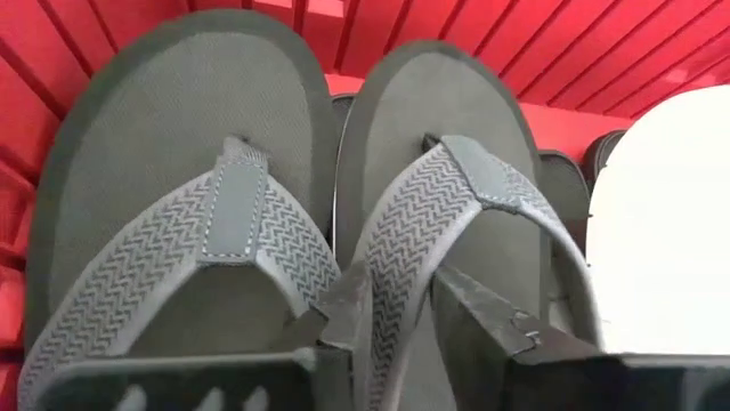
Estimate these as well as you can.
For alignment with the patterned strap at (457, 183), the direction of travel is right.
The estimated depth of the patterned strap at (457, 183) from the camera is 106 mm.
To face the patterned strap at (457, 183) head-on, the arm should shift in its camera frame up.
